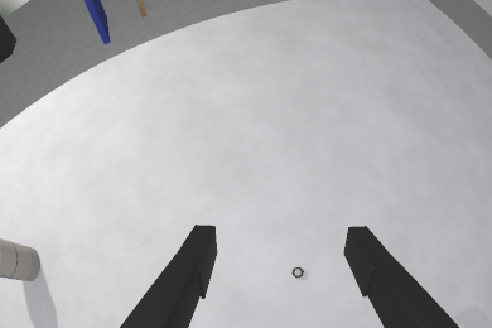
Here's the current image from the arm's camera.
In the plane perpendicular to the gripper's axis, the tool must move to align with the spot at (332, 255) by 6 centimeters to the right and 8 centimeters down.
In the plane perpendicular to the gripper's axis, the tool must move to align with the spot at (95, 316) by 18 centimeters to the left and 13 centimeters down.
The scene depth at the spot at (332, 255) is 24 centimeters.
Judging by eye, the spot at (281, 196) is 26 centimeters from the camera.
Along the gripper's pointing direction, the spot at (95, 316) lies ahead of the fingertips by 4 centimeters.
